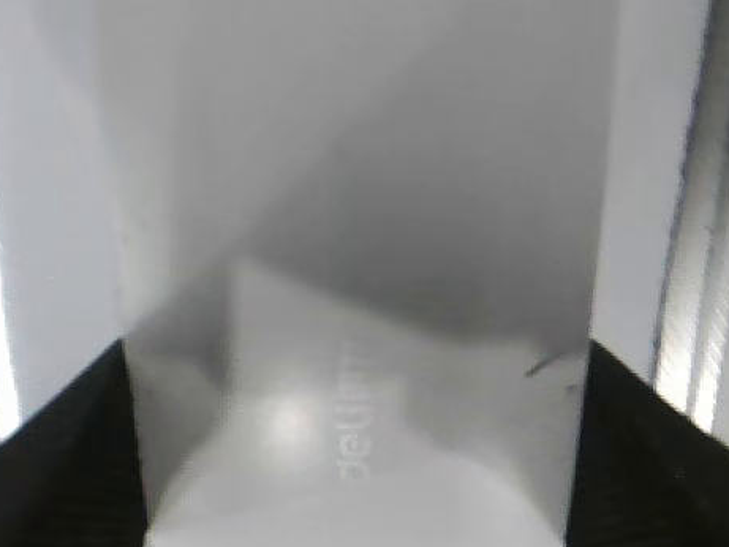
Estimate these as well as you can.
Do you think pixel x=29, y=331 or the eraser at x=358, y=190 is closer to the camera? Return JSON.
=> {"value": "eraser at x=358, y=190"}
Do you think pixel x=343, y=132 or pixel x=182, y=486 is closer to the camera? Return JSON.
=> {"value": "pixel x=343, y=132"}
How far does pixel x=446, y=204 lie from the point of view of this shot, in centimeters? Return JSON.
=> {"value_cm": 9.6}
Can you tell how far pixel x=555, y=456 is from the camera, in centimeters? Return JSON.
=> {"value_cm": 11.1}
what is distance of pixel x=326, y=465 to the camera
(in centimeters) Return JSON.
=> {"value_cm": 11.0}
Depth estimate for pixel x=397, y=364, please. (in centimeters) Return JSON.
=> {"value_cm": 10.3}
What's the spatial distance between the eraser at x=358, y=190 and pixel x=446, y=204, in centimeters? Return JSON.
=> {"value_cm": 1.1}
